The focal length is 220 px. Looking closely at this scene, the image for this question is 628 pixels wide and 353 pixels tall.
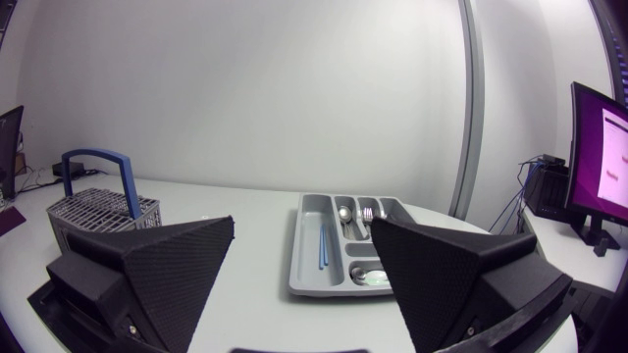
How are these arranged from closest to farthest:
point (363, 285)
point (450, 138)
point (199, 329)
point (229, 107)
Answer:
point (199, 329), point (363, 285), point (229, 107), point (450, 138)

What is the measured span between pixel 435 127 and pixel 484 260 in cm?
90.4

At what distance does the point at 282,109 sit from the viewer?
0.756 m

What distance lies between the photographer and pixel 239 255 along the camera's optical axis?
0.399 m

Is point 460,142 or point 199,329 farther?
point 460,142

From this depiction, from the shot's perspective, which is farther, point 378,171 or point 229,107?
point 378,171

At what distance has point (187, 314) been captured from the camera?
0.063 metres

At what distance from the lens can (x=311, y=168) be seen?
809mm

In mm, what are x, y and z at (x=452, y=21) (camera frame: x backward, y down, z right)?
(-672, -643, 658)

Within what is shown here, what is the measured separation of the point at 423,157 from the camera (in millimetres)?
812

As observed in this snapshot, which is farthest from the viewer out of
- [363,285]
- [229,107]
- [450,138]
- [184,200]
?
[450,138]

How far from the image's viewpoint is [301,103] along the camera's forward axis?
2.474 feet

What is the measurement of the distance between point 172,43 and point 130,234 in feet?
3.035

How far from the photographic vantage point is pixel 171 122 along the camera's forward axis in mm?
747

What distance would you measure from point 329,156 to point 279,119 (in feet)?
0.729

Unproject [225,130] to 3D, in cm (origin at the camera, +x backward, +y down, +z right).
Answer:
(-76.5, -12.4, -28.8)

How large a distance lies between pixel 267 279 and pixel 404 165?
0.690 metres

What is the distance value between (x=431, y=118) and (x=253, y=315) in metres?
0.873

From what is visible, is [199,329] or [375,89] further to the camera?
[375,89]

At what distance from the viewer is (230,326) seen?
0.227 metres

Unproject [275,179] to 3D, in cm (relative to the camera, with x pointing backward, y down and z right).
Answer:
(-81.4, 5.4, -10.9)

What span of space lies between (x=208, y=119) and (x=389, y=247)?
79.5cm

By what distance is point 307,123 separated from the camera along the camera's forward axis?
77.0 cm
